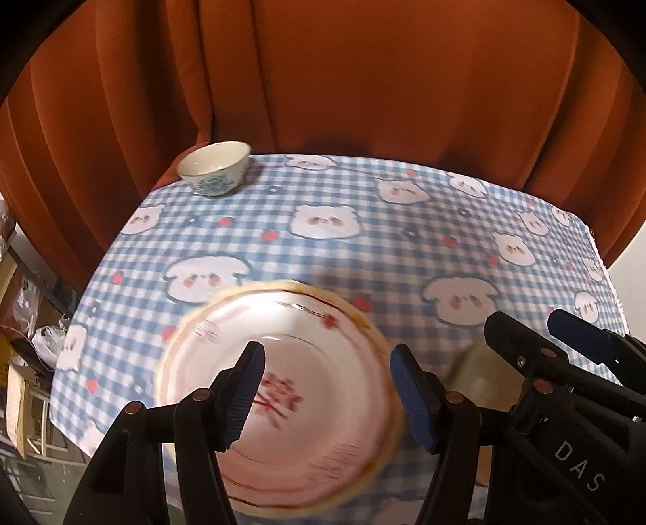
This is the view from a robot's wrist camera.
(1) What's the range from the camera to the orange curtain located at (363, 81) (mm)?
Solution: 325 mm
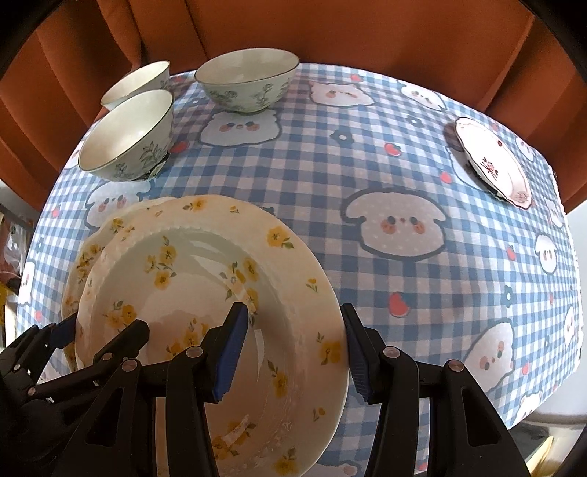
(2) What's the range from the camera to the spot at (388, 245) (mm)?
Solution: 194 mm
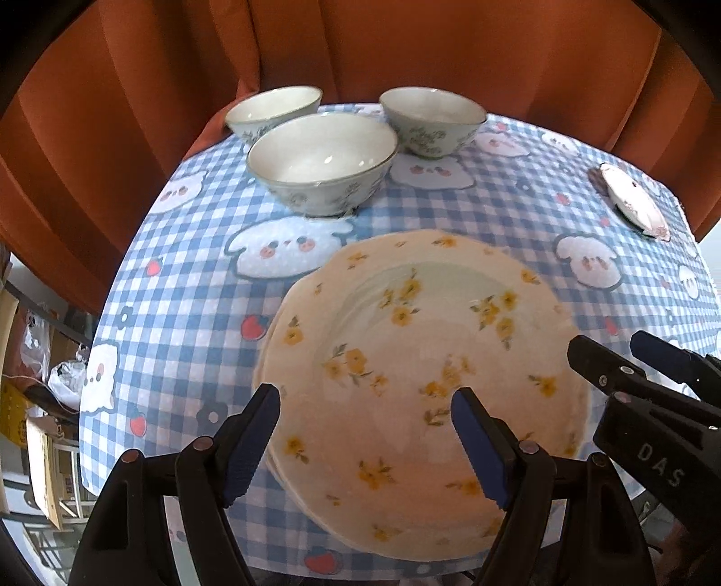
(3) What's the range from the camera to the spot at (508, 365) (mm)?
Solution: 167 mm
